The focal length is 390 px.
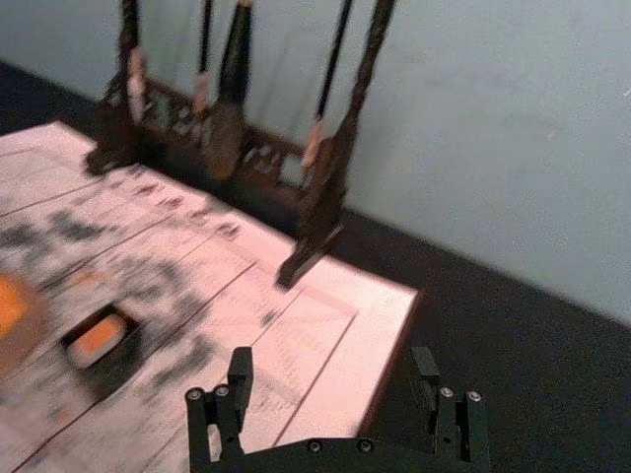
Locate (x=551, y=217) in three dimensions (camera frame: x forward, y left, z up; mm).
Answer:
(392, -243, 20)

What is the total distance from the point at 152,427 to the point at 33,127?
1.395 feet

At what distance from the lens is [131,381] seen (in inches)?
9.31

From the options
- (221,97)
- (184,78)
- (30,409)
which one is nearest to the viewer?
(30,409)

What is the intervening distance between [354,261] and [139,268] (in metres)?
0.195

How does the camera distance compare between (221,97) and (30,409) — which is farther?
(221,97)

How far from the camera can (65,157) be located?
428mm

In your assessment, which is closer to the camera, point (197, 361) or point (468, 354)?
point (197, 361)

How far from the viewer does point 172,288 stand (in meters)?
0.304

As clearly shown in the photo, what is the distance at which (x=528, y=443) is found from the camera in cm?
26.2

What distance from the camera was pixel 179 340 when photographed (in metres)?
0.267

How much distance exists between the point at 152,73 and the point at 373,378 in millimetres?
478

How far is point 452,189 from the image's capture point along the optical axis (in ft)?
1.379

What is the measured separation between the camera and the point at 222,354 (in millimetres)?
265

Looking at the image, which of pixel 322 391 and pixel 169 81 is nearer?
pixel 322 391

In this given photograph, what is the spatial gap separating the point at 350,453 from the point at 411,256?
1.084 ft

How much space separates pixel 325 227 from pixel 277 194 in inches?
2.11

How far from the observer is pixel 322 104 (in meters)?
0.288

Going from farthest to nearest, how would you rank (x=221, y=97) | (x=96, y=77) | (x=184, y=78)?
(x=96, y=77), (x=184, y=78), (x=221, y=97)

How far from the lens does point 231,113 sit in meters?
0.315

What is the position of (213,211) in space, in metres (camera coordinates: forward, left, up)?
(0.401, 0.103, 0.026)

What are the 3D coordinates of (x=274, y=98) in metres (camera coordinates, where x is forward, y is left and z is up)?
(0.459, 0.046, 0.164)

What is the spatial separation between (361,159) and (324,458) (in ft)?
1.247
